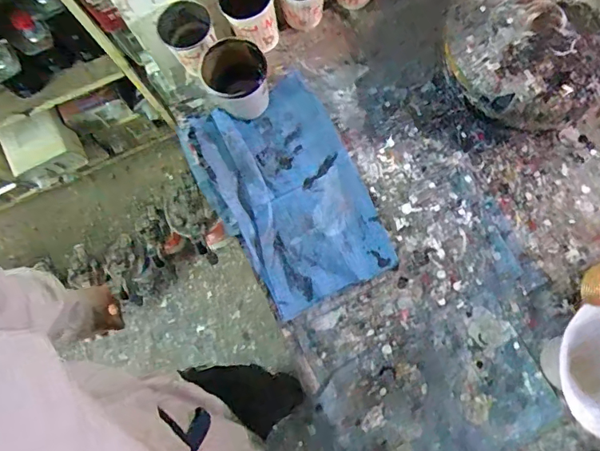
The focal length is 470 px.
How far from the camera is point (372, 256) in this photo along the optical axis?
551 mm

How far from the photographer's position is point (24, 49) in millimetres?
916

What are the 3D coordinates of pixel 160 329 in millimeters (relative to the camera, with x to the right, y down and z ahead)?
(-380, 285, 1329)

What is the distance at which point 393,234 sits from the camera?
0.560 meters

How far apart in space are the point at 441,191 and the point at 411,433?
279mm

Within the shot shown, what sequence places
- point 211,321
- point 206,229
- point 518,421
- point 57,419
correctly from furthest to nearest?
point 211,321, point 206,229, point 518,421, point 57,419

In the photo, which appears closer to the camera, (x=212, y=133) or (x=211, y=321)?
(x=212, y=133)

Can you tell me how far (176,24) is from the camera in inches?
22.27

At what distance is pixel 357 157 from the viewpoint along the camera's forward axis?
0.583 metres

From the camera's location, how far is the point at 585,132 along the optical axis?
553 millimetres

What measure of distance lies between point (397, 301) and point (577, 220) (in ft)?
0.777

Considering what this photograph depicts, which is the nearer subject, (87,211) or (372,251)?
(372,251)

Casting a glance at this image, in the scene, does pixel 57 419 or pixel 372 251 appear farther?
pixel 372 251

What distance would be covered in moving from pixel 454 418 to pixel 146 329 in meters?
1.006

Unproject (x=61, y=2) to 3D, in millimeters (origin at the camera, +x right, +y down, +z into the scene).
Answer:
(-401, -376, 817)

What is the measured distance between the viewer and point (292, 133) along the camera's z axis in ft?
1.952

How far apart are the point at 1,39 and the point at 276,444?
111.7cm

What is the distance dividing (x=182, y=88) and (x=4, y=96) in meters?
0.522

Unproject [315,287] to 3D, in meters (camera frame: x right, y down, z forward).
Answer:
(0.019, 0.073, 0.551)

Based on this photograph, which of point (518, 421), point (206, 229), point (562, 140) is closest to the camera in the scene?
point (518, 421)

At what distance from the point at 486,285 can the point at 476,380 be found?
107 millimetres

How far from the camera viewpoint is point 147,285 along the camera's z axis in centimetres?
132.3

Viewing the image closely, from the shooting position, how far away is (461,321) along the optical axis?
0.530 m
